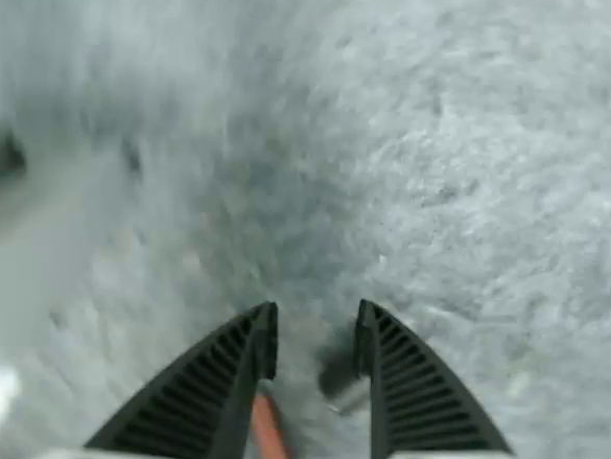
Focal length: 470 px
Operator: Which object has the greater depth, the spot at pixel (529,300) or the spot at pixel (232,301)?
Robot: The spot at pixel (232,301) is deeper.
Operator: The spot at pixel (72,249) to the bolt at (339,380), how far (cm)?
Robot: The distance is about 13.0 centimetres.
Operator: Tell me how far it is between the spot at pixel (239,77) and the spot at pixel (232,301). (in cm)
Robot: 9.5 centimetres or so.
